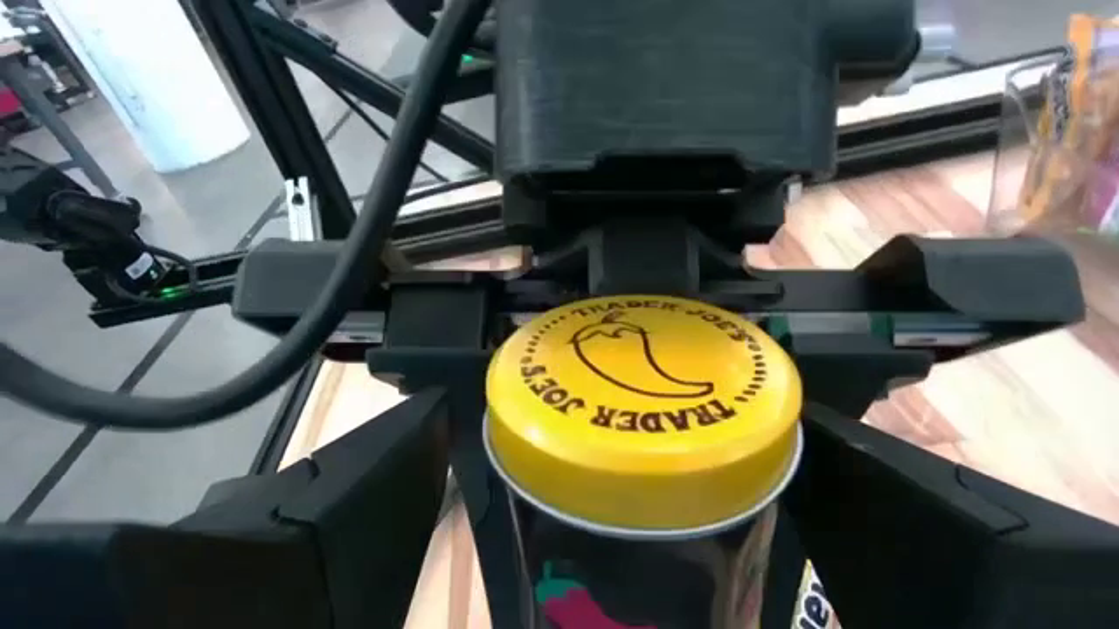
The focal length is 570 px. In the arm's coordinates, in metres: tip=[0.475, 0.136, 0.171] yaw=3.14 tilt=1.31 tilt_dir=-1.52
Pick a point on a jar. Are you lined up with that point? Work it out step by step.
Jar: at (640, 437)
Going straight down, the gripper lands at: (614, 413)
Error right in the image ≈ 0.005 m
Error up in the image ≈ -0.028 m
Image right, in the arm's axes = (cos(yaw), sin(yaw)) = (cos(3.14), sin(3.14)) = (-1.000, 0.002)
Image up, in the arm's axes = (-sin(yaw), cos(yaw)) = (-0.002, -1.000)
Move = error right × image right + error up × image up = 0.005 × (-1.000, 0.002) + (-0.028) × (-0.002, -1.000) = (-0.005, 0.028) m
Target = tip + move = (0.475, 0.136) + (-0.005, 0.028) = (0.470, 0.164) m
Length of the move = √((-0.005)² + 0.028²) = 0.028 m
Lined up (within 0.02 m)? 0.028 ≥ 0.02, so no
